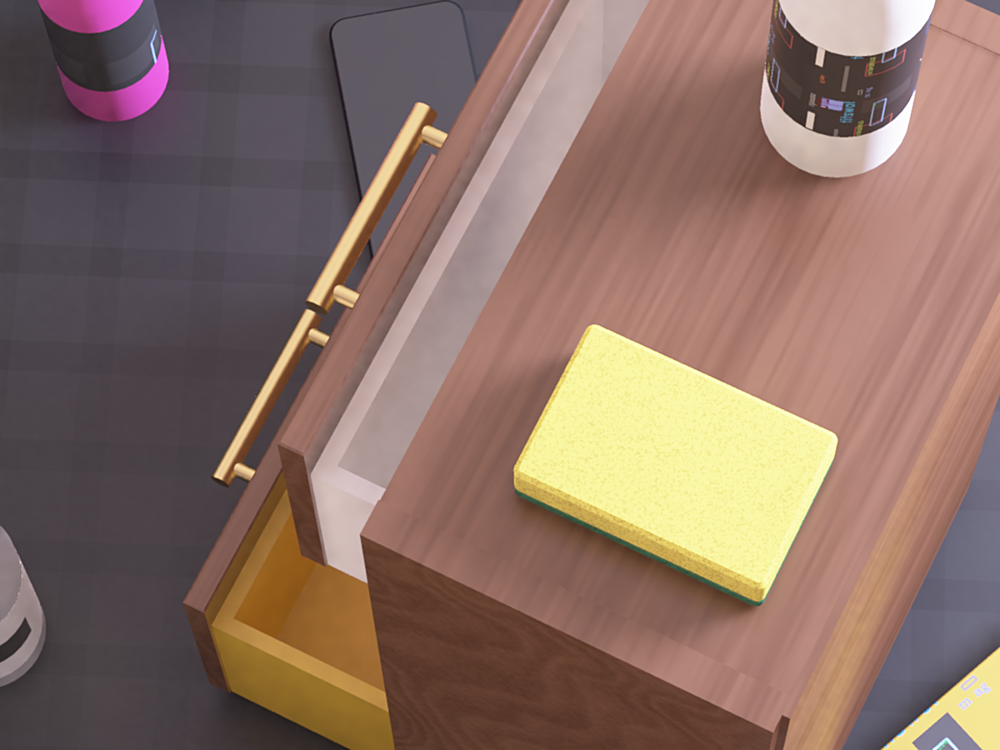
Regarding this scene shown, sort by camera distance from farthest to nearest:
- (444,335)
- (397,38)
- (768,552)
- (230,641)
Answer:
(397,38) > (230,641) > (444,335) > (768,552)

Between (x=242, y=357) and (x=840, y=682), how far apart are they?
50.7cm

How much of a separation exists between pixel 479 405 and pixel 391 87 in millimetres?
638

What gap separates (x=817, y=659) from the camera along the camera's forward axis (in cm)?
143.1

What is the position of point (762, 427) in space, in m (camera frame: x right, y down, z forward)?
(0.101, 0.020, 1.436)

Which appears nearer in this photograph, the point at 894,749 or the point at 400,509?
the point at 400,509

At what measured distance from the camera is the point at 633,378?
4.734 feet

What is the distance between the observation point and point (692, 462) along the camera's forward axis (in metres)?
1.431

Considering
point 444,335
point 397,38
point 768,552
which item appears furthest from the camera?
point 397,38

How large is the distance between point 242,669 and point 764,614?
1.695 feet

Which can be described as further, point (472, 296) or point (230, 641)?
point (230, 641)

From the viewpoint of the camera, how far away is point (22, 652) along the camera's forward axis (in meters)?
1.949

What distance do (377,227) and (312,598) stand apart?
0.217 meters

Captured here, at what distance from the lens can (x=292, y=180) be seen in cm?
207.1

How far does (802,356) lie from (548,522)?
121mm

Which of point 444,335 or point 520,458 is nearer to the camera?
point 520,458

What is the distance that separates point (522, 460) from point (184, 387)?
624 mm

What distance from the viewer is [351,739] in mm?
1921

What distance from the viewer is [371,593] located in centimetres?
152.4

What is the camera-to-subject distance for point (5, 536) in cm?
188.3

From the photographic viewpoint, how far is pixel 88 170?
2075 mm

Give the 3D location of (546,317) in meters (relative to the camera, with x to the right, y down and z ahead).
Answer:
(0.018, -0.023, 1.480)

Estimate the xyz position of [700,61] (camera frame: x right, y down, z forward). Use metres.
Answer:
(0.081, -0.127, 1.517)
